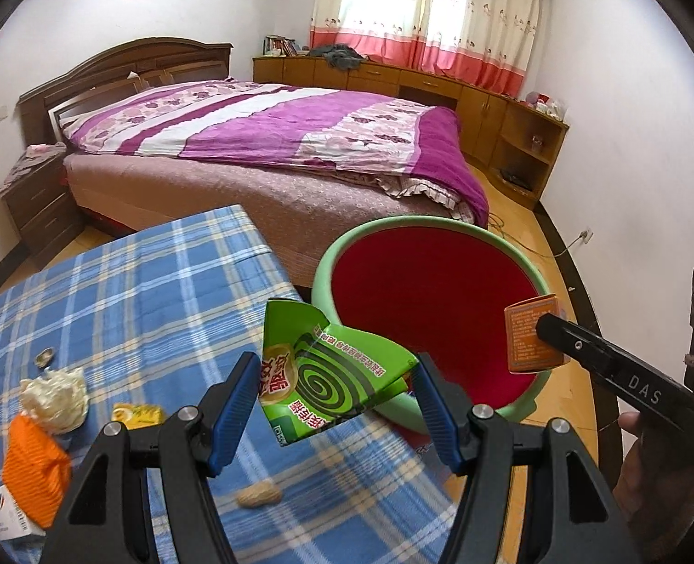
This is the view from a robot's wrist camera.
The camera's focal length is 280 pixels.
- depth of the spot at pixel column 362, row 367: 11 cm
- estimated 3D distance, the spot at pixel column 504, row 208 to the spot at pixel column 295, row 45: 294 cm
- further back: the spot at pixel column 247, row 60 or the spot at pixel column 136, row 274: the spot at pixel column 247, row 60
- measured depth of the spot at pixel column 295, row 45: 244 cm
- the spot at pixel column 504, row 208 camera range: 183 cm
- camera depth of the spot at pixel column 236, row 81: 196 cm
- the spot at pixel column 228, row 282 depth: 26 cm
